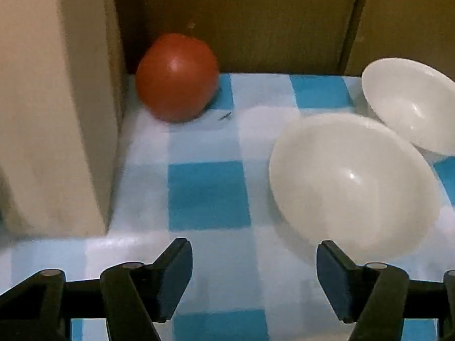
the depth at the tomato seen at <178, 78> in cm? Approximately 26.6 centimetres
the depth at the blue-and-white checked cloth seen at <208, 194> in cm? Approximately 26.1 centimetres
the depth at the beige knife block seen at <26, 48> in cm? Approximately 14.4 centimetres
I'm about to grab the tomato seen at <178, 78>. How wide is it in cm? Approximately 6.3 centimetres
